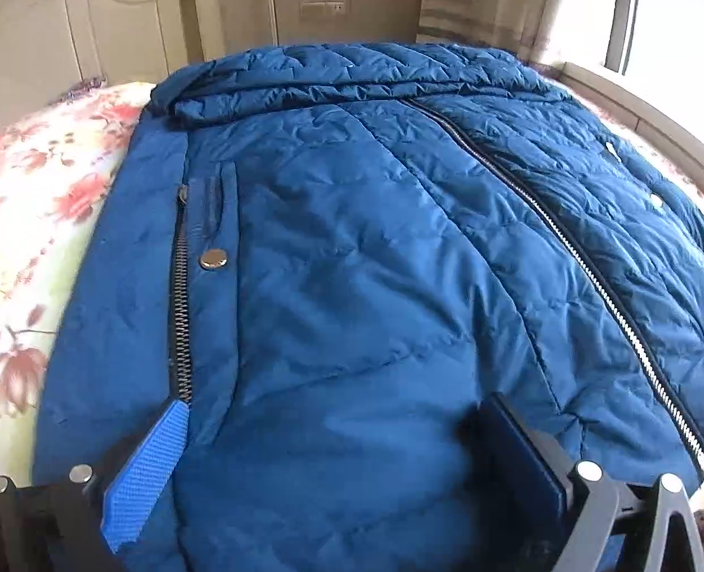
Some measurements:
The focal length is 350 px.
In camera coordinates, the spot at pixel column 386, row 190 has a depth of 7.5 inches.
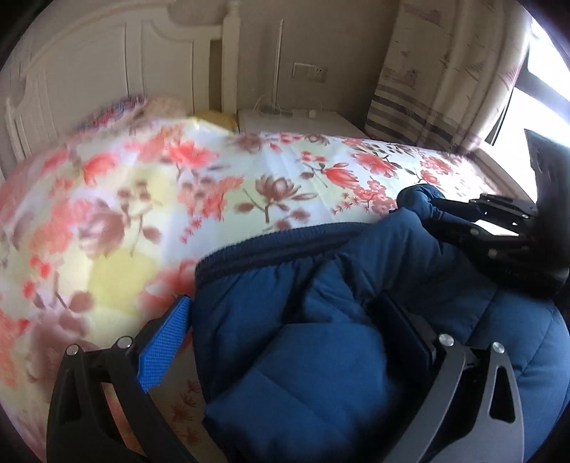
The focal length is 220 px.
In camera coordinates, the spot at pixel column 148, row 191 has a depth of 7.7 inches.
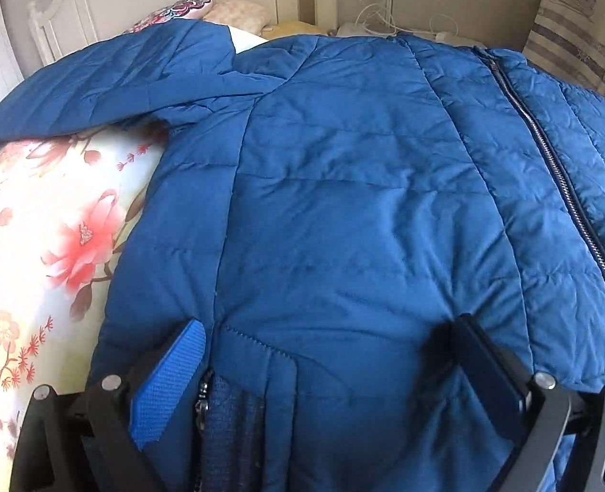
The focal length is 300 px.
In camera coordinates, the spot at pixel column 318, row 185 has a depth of 5.8 inches.
